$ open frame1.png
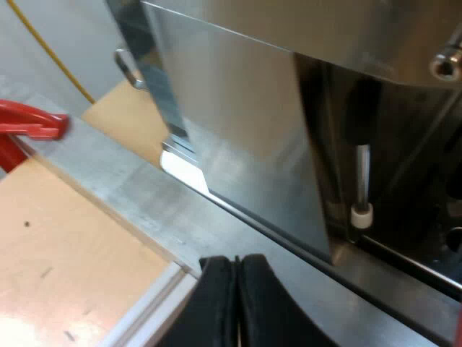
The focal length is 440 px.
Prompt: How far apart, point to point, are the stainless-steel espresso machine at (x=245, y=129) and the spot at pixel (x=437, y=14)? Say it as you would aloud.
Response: Thirteen centimetres

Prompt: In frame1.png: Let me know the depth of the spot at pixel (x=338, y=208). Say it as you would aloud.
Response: Twenty-six centimetres

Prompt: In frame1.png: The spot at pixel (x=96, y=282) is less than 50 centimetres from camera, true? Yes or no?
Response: Yes

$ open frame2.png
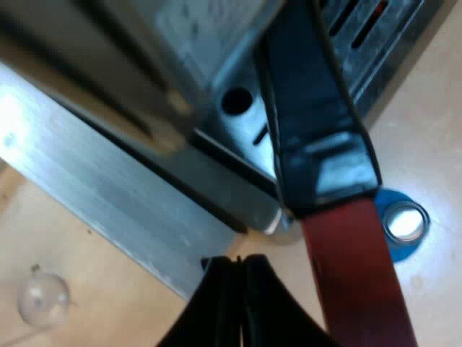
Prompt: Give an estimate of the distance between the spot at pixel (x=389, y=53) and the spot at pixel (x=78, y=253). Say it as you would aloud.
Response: Twenty-five centimetres

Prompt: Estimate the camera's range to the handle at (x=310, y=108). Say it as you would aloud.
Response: Twelve centimetres

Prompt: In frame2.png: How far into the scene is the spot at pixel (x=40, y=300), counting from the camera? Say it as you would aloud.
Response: Thirty-two centimetres

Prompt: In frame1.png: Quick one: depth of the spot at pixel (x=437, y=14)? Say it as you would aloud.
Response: Twelve centimetres

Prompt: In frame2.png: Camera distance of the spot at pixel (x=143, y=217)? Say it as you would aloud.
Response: Twenty-seven centimetres

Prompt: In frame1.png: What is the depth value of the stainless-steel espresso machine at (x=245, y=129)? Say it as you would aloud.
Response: Twenty-four centimetres

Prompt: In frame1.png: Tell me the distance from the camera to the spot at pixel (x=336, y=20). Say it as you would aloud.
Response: Fourteen centimetres

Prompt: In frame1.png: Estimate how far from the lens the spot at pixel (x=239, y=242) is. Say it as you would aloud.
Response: Thirty-one centimetres

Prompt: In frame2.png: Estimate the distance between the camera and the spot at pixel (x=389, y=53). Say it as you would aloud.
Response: Twenty-five centimetres

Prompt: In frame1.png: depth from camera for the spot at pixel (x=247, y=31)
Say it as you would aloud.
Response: Seventeen centimetres

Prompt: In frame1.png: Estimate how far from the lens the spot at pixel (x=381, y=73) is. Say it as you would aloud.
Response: Fifteen centimetres

